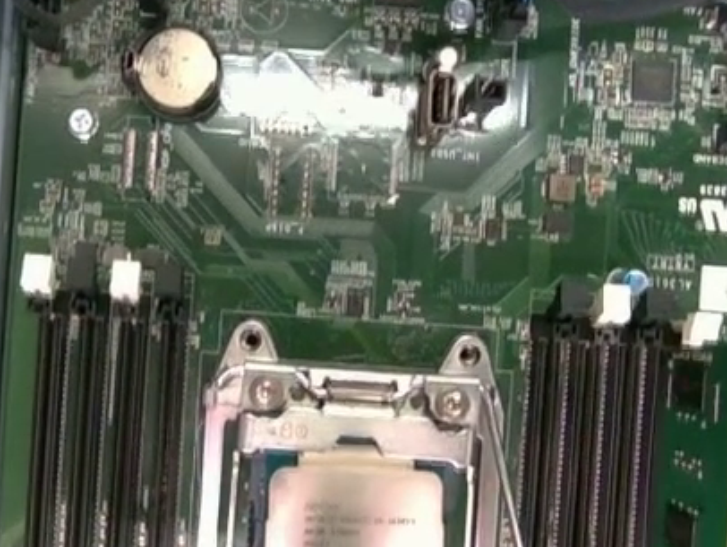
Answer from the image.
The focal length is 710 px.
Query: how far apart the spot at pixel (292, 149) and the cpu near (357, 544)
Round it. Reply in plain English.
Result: Measured point to point, the spot at pixel (292, 149) and the cpu near (357, 544) are 10 cm apart.
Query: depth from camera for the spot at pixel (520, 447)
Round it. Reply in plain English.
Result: From the viewpoint of this photo, the spot at pixel (520, 447) is 18 cm away.
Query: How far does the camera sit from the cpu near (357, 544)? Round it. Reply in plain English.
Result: The cpu near (357, 544) appears at a camera distance of 17 cm.
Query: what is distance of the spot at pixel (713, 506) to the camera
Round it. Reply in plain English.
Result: From the viewpoint of this photo, the spot at pixel (713, 506) is 16 cm away.
